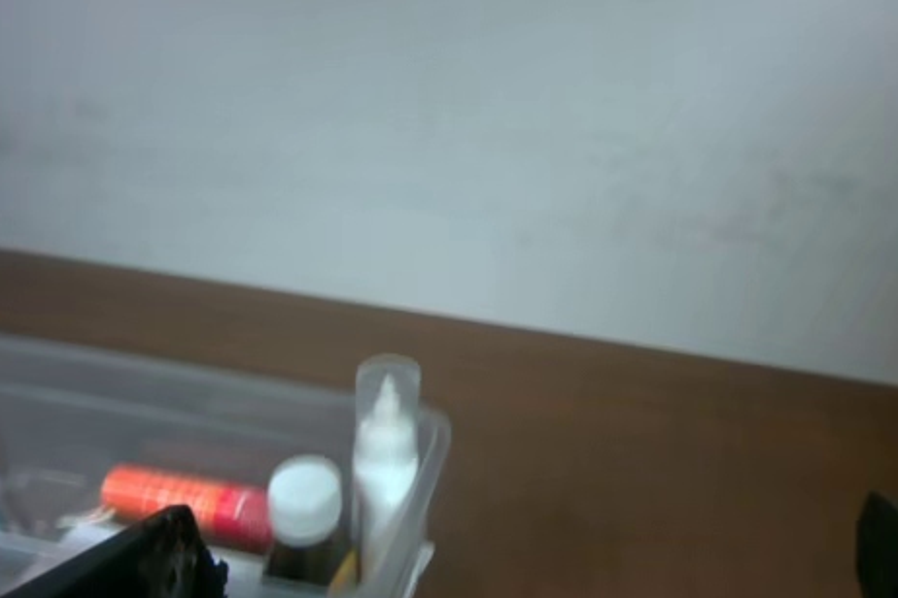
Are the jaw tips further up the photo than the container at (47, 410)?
No.
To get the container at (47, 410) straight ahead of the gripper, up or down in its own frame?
It's down.
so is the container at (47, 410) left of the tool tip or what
yes
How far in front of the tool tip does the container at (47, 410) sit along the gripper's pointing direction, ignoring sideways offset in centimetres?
25.0 centimetres along the approach axis.
